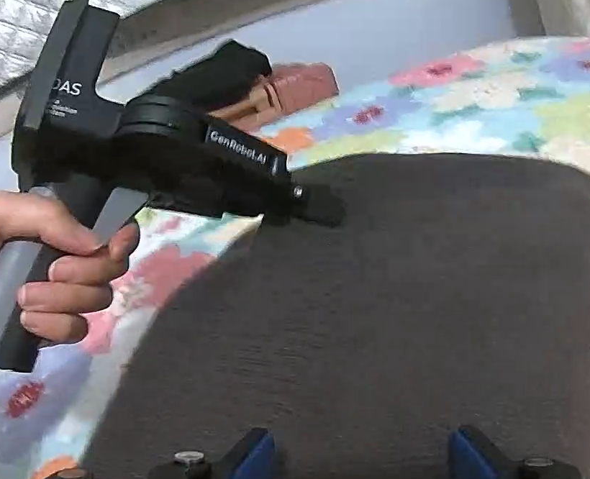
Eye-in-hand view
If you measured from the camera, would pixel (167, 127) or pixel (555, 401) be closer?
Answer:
pixel (555, 401)
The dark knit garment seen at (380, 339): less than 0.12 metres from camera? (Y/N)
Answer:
N
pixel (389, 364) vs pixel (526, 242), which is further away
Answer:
That's pixel (526, 242).
